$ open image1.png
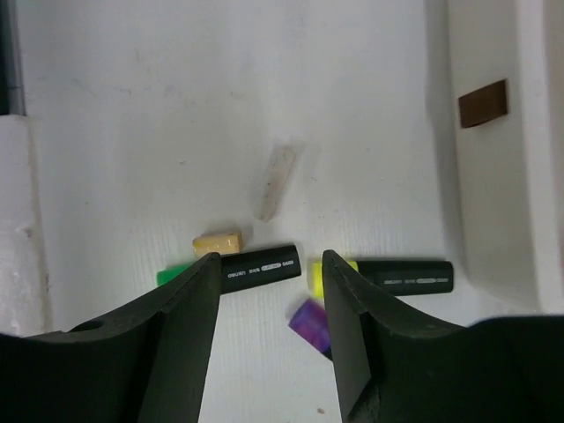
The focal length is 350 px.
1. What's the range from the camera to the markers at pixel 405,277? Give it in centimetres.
~25.1 cm
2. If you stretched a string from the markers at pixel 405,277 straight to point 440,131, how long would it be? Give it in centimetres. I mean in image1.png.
~11.2 cm
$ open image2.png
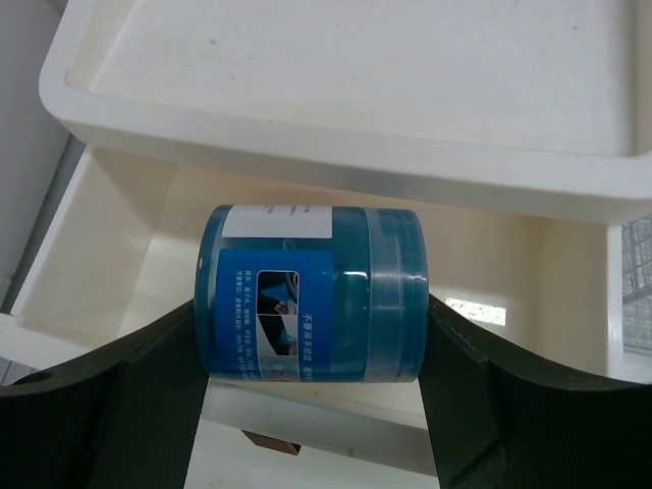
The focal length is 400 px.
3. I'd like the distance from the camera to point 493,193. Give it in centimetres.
~14.5 cm
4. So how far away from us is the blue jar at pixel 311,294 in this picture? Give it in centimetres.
~11.1 cm
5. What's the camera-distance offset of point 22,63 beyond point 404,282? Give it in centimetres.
~40.4 cm
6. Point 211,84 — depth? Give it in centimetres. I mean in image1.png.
~25.8 cm
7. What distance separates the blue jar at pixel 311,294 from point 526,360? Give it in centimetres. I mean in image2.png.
~5.5 cm
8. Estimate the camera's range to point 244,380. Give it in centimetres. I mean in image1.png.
~26.8 cm
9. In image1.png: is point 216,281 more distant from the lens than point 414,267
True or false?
False
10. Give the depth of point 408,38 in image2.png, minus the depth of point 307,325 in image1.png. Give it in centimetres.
-7.1 cm
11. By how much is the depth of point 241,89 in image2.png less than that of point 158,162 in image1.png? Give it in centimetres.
8.4 cm
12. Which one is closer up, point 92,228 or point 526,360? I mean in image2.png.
Point 526,360
